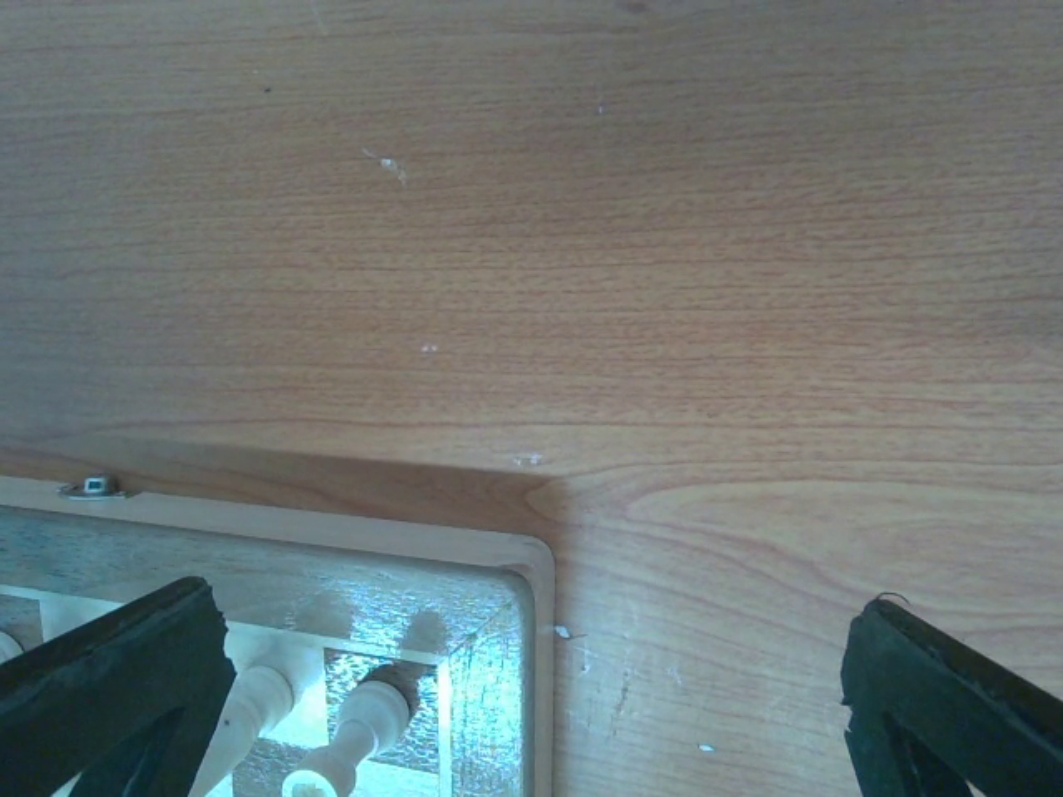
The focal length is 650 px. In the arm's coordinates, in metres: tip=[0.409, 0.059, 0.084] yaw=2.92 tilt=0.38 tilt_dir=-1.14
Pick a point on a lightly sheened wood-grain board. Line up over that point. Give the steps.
Lightly sheened wood-grain board: at (676, 291)
Spot straight below the gripper: (607, 489)
Gap right in the picture ≈ 0.015 m
Gap up in the picture ≈ 0.050 m
Picture right, in the arm's axes = (cos(yaw), sin(yaw)) = (cos(2.92), sin(2.92)) = (-0.976, 0.220)
Picture up, in the arm's axes = (-sin(yaw), cos(yaw)) = (-0.220, -0.976)
Move = gap right * picture right + gap up * picture up = 0.015 * (-0.976, 0.220) + 0.050 * (-0.220, -0.976) = (-0.026, -0.046) m
Target = tip + move = (0.409, 0.059) + (-0.026, -0.046) = (0.383, 0.013) m
Distance to move = sqrt((-0.026)^2 + (-0.046)^2) = 0.053 m
Lined up to begin with (within 0.02 m)? 0.053 >= 0.02, so no
